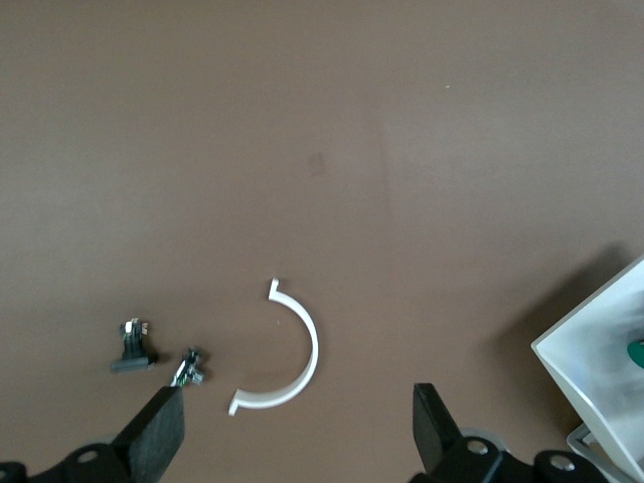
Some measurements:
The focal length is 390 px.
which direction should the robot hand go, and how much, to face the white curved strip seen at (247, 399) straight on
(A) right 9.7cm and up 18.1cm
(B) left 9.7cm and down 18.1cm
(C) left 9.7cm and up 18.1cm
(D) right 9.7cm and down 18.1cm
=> B
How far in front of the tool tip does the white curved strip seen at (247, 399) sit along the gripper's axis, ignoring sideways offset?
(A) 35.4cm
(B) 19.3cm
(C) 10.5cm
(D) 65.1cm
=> A
